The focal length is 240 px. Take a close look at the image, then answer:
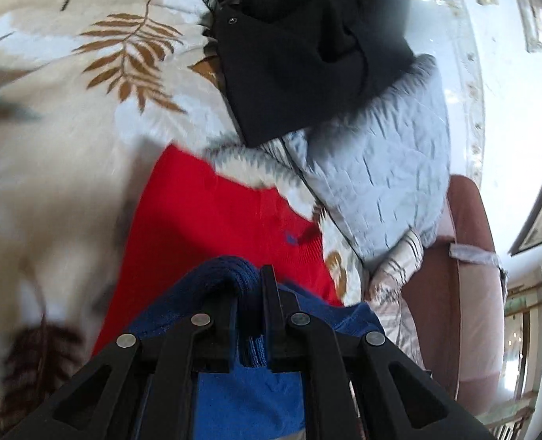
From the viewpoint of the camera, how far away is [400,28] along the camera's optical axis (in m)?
0.37

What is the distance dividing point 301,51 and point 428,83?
262 mm

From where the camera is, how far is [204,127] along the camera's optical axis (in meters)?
0.24

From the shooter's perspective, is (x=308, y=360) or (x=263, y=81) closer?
(x=308, y=360)

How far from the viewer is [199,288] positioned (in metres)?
0.10

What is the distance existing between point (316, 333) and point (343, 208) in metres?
0.41

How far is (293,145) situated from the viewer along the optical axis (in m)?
0.38

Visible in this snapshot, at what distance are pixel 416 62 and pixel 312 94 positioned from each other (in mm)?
273

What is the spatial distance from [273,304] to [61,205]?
138mm

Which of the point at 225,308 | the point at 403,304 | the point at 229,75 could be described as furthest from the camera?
the point at 403,304

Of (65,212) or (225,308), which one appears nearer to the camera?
(225,308)

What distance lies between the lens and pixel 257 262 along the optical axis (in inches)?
10.01

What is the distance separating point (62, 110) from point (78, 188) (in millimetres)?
60

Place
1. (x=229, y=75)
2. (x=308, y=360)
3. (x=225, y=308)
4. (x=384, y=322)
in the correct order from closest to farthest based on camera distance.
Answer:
(x=308, y=360)
(x=225, y=308)
(x=229, y=75)
(x=384, y=322)

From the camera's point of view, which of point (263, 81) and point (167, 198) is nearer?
point (167, 198)

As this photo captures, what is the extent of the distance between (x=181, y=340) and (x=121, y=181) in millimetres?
137

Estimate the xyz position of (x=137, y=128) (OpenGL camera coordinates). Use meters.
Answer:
(-0.109, 0.075, -0.169)

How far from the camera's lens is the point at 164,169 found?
15.6cm

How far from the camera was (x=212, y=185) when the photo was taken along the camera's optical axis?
0.21 meters

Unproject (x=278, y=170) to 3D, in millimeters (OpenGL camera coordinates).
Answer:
(12, 74, -356)

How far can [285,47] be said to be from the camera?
0.24 m

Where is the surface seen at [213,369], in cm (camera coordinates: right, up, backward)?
(-1.7, -4.8, -6.5)

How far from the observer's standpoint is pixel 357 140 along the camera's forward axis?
35.8 centimetres
